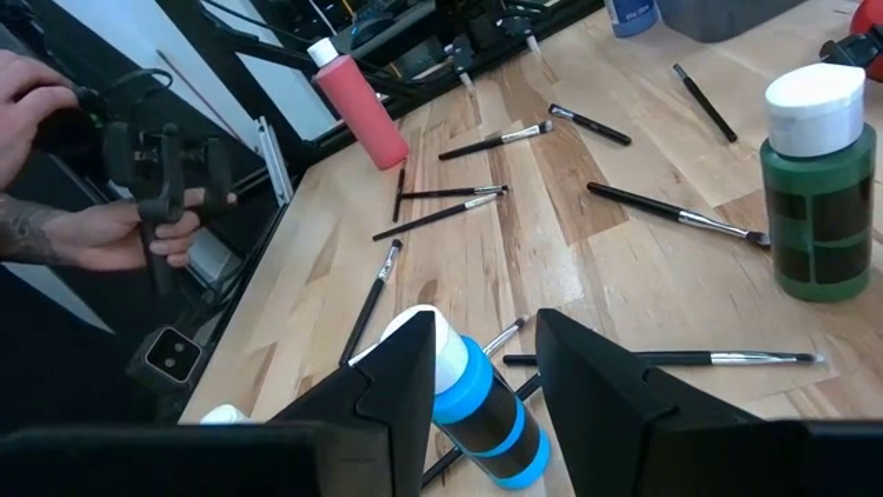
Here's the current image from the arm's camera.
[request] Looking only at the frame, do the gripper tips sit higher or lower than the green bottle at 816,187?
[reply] Lower.
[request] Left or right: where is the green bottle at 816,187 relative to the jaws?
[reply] Right.
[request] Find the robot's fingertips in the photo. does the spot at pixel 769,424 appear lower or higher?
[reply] Lower.
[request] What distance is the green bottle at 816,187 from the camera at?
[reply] Approximately 16.2 centimeters.
